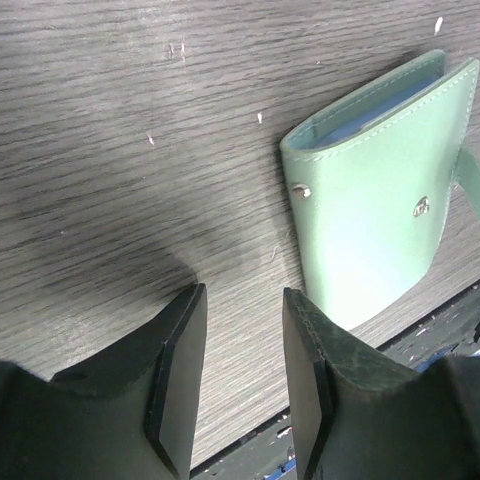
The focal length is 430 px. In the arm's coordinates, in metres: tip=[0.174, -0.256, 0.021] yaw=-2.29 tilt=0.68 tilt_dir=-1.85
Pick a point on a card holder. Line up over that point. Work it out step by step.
Card holder: at (372, 150)
Going straight down, the gripper lands at: (224, 279)
Error right in the picture ≈ 0.048 m
Error up in the picture ≈ 0.044 m
Picture right, in the arm's axes = (cos(yaw), sin(yaw)) = (cos(-2.29), sin(-2.29)) = (-0.659, -0.752)
Picture up, in the arm's axes = (-sin(yaw), cos(yaw)) = (0.752, -0.659)
Move = error right × picture right + error up × picture up = 0.048 × (-0.659, -0.752) + 0.044 × (0.752, -0.659) = (0.001, -0.065) m
Goal = tip + move = (0.174, -0.256) + (0.001, -0.065) = (0.175, -0.321) m
Distance to move = √(0.001² + (-0.065)²) = 0.065 m
Lined up already (within 0.02 m)? 0.065 ≥ 0.02, so no
